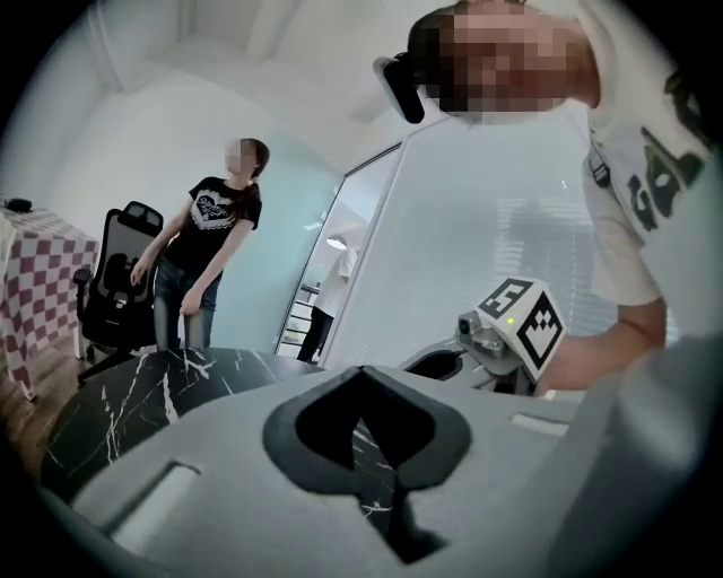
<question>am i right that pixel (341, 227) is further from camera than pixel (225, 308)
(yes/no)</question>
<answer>Yes</answer>
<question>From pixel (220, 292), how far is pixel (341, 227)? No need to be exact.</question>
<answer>1.5m</answer>
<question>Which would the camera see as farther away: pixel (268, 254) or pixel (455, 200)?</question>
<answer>Pixel (268, 254)</answer>
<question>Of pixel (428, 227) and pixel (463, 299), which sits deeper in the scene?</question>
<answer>Pixel (428, 227)</answer>
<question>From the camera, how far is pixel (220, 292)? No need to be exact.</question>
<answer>1.3m</answer>
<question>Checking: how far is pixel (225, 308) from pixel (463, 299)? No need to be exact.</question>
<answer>1.8m</answer>
